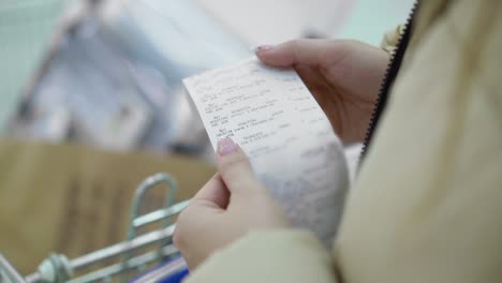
Operator: Let me know the depth of the receipt.
Robot: Maybe 47 cm.
